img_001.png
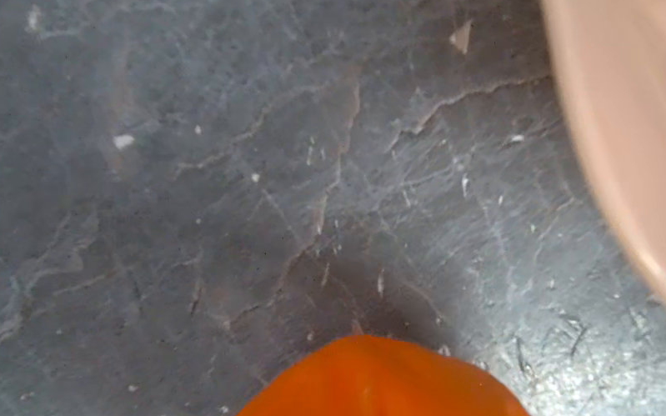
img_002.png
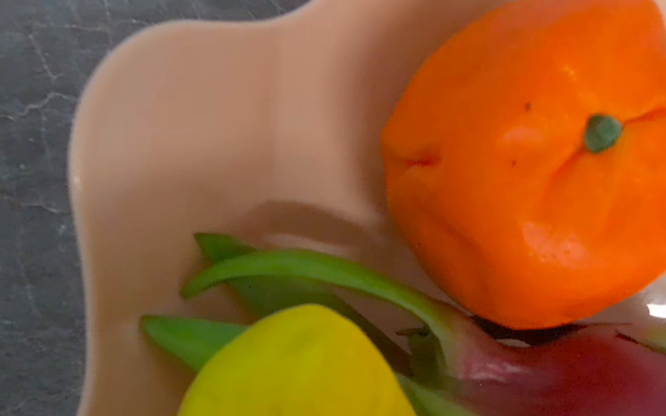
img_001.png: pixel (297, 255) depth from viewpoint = 130 mm
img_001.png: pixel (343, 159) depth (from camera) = 128 mm
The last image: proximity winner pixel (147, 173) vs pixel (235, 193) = Pixel (147, 173)
